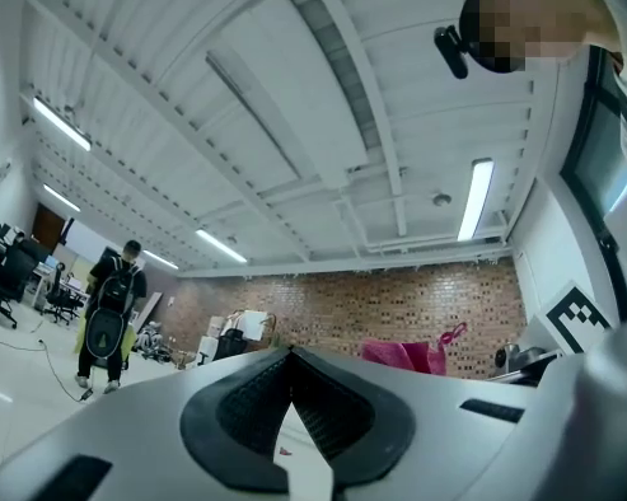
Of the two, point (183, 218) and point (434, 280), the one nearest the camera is point (434, 280).
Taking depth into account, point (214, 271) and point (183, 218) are two hundred thirty-three centimetres apart.
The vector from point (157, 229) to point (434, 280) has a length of six hundred two centimetres.
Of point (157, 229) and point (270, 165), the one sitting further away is point (157, 229).
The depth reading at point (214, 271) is five hundred nine centimetres.
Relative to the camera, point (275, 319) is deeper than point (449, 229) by forty-seven centimetres.
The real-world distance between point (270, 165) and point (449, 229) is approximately two hundred seventy-four centimetres.
